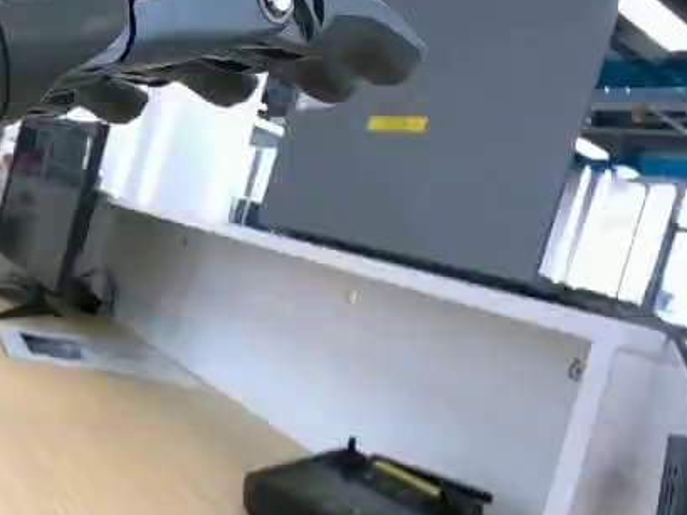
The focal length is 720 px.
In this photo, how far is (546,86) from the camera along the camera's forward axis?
0.548 metres

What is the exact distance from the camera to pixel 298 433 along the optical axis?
939 mm

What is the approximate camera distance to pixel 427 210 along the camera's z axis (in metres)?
0.605

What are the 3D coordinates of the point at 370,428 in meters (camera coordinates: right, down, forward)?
(0.028, 0.199, 0.846)

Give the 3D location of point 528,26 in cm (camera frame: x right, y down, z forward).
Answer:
(13.8, -17.7, 57.5)

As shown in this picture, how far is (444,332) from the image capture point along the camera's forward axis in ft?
2.594

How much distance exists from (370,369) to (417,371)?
0.074 metres

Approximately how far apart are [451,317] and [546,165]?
291mm

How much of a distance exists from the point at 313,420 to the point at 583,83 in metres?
0.553

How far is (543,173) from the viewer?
53.0 cm

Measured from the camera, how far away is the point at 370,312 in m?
0.885

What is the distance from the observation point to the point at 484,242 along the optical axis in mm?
554

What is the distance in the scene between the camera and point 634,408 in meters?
0.486

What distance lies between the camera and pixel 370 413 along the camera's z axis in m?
0.852

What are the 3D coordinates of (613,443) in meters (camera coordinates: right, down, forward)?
(0.168, 0.118, 0.479)
